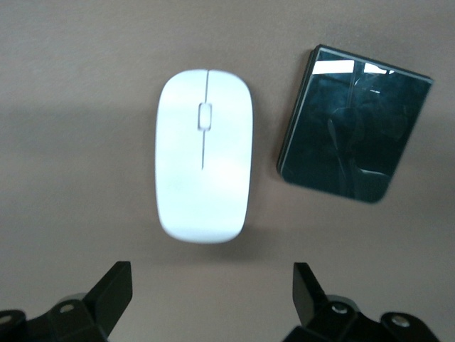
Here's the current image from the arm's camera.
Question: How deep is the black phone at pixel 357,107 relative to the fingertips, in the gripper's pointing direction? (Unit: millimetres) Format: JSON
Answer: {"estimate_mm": 6}

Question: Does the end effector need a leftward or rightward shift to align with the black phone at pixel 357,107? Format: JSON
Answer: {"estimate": "right"}

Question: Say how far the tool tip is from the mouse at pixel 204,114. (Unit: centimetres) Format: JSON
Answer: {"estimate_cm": 9.6}

